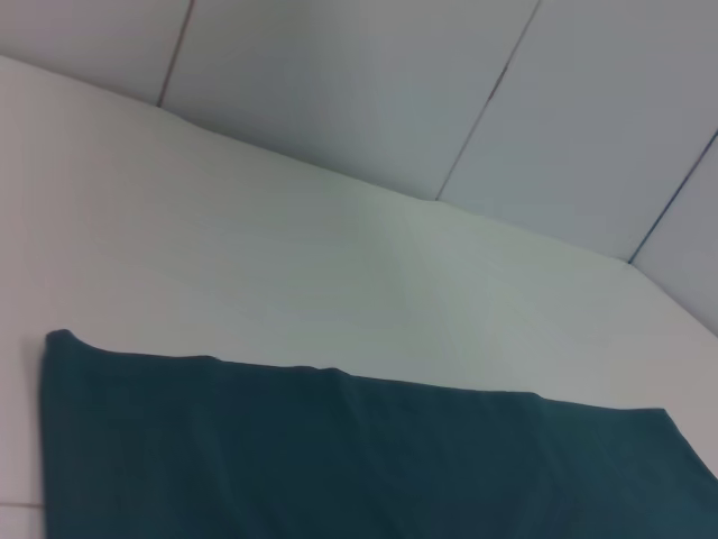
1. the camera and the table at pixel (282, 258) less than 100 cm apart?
yes
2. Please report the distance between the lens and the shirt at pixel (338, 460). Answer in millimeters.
approximately 391 mm
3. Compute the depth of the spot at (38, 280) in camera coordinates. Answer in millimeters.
approximately 423 mm
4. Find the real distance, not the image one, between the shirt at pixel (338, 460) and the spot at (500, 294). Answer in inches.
approximately 16.1 in
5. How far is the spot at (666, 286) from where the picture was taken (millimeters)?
approximately 1068 mm
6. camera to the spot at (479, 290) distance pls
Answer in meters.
approximately 0.733 m
